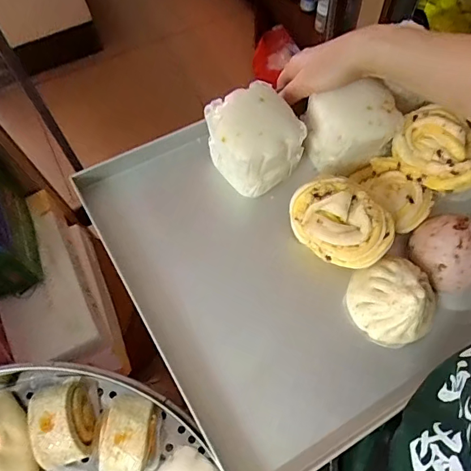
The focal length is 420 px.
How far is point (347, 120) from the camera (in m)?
0.42
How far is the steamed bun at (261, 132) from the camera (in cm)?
43.4
